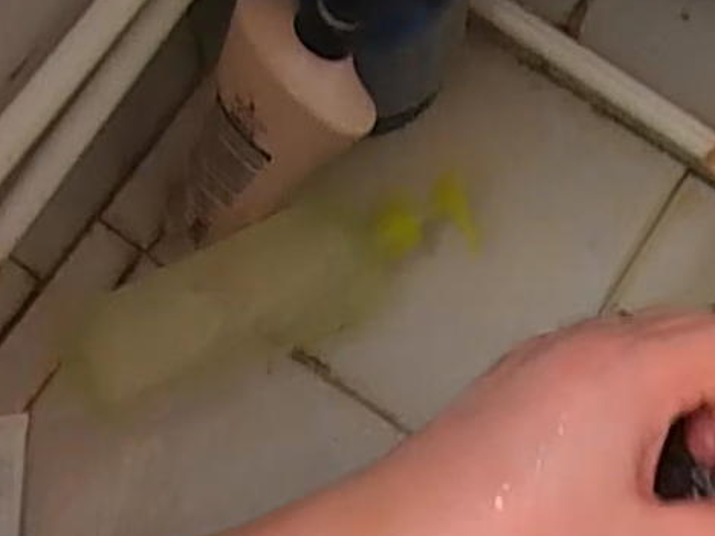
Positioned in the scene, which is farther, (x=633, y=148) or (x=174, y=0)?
(x=633, y=148)

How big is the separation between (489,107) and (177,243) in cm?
25.6

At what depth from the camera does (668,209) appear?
73.3 centimetres

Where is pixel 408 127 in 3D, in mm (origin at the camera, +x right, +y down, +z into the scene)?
(37, -104, 703)

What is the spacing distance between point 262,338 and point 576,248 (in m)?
0.260

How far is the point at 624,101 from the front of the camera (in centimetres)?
66.2

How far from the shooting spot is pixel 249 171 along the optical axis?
0.565 metres

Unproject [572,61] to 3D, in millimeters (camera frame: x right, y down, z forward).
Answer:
(146, -141, 657)

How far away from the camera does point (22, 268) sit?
25.13 inches

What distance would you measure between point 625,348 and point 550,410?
0.026m

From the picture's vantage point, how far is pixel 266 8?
0.502m

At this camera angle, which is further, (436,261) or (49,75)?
(436,261)

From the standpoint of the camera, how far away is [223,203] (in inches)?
23.63

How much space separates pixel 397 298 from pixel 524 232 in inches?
4.30

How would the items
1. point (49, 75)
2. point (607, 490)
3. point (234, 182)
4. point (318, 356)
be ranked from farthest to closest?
point (318, 356) > point (234, 182) > point (49, 75) > point (607, 490)

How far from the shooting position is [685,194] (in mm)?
735

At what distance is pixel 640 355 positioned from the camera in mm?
258

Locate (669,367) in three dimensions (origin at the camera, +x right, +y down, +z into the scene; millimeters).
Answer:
(83, 27, 259)

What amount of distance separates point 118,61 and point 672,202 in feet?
1.437

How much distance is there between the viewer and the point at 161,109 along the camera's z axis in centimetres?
66.9

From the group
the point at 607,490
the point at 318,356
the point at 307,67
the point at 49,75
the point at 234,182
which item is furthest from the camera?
the point at 318,356

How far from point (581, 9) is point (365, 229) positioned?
0.693 ft
